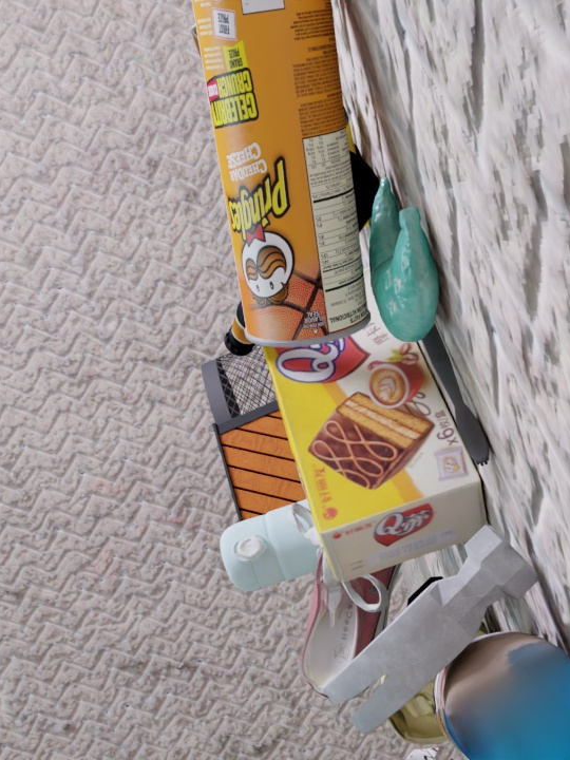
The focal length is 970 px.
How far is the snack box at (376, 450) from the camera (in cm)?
69.8
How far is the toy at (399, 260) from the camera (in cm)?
54.2
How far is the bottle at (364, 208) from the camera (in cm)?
66.4
